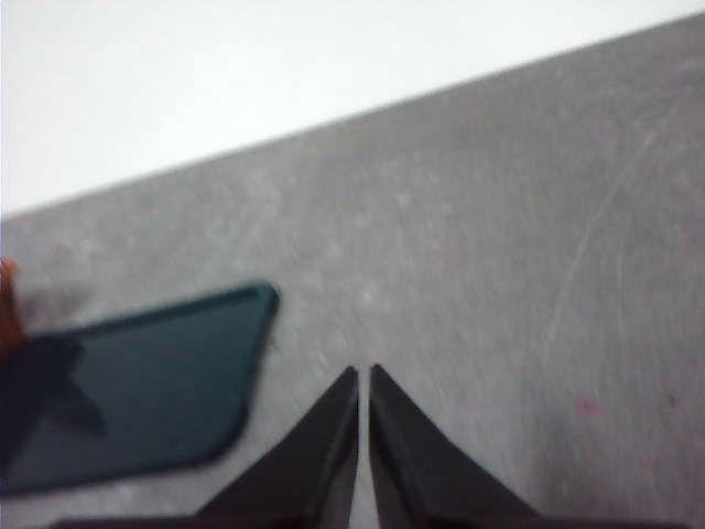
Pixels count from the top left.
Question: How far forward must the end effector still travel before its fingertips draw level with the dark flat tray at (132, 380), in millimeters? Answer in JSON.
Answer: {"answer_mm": 204}

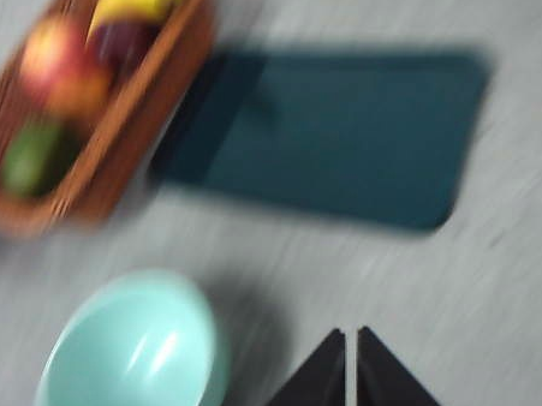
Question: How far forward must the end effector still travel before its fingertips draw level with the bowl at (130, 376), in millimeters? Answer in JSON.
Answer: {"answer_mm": 205}

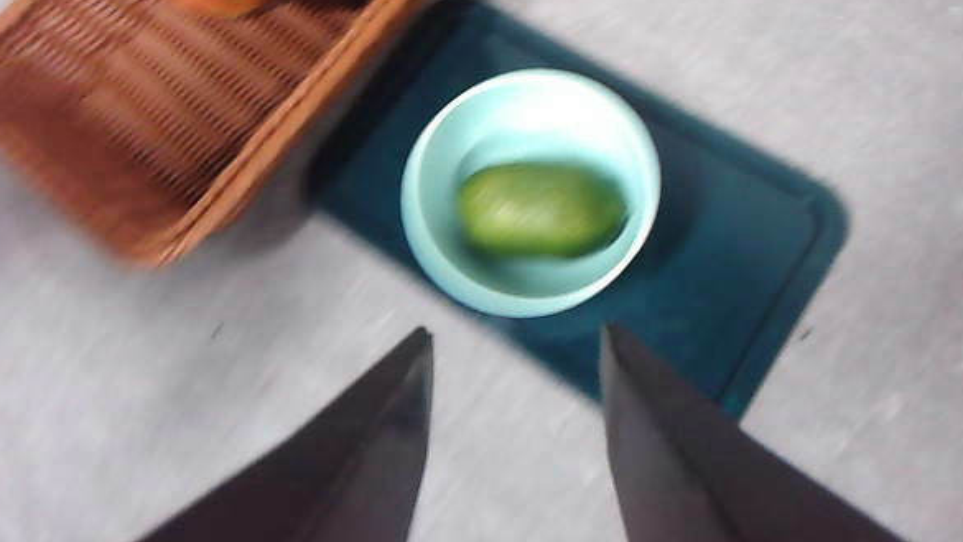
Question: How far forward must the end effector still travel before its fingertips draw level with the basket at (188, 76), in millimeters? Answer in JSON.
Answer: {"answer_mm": 339}

